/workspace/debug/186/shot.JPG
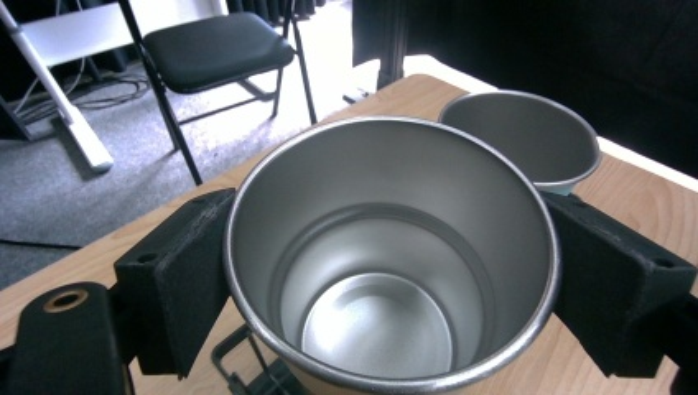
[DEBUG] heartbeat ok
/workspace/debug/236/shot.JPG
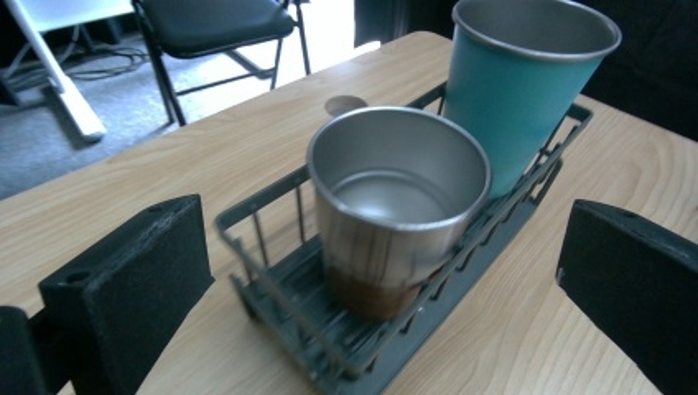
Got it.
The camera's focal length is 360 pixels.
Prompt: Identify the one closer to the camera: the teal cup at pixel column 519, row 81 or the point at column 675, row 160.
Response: The teal cup at pixel column 519, row 81

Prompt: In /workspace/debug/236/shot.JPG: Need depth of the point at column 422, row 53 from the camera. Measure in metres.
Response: 0.509m

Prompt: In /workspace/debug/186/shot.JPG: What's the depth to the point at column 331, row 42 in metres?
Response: 2.007m

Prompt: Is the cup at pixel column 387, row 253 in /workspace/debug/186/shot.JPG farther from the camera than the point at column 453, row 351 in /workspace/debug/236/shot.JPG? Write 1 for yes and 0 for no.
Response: 0

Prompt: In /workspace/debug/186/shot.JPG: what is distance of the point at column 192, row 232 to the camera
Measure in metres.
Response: 0.075m

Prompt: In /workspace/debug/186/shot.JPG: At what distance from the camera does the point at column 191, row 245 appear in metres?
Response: 0.072m

